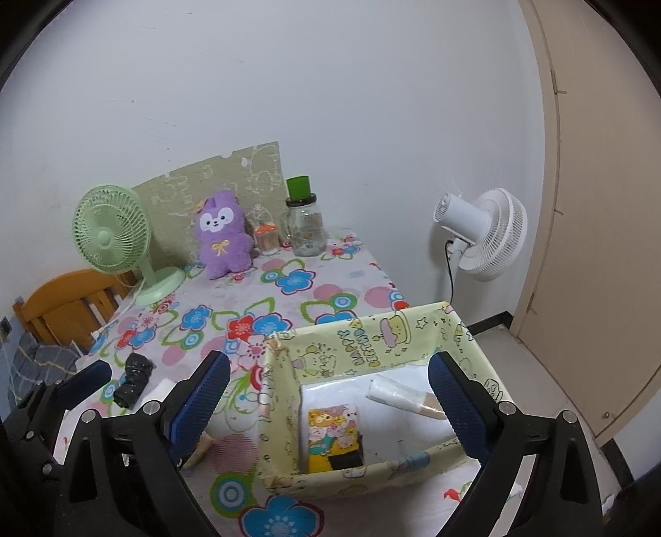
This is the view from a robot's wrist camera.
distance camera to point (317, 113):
0.555m
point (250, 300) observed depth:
0.483m
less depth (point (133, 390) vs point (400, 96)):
Point (133, 390)
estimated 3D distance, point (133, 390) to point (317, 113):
0.717m
